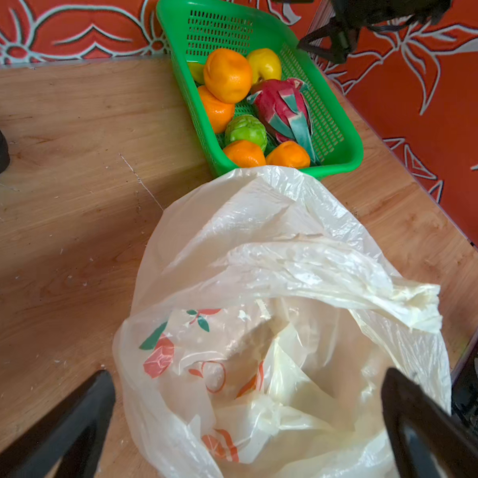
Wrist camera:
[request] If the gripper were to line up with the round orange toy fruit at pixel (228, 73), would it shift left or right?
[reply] left
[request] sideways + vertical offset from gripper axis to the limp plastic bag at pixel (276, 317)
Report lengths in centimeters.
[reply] 4.0 centimeters to the right, then 14.8 centimeters down
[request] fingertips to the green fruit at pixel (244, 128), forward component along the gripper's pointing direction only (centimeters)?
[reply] 36.6 centimeters
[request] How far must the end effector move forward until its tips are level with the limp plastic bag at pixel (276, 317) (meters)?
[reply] 0.187 meters
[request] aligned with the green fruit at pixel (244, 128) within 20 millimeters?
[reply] no
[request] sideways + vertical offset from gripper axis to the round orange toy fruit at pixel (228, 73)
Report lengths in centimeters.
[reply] 2.1 centimeters to the left, then 10.3 centimeters up
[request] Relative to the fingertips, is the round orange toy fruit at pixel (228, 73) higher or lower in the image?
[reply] higher
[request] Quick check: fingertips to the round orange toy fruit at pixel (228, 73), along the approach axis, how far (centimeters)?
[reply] 38.9 centimeters
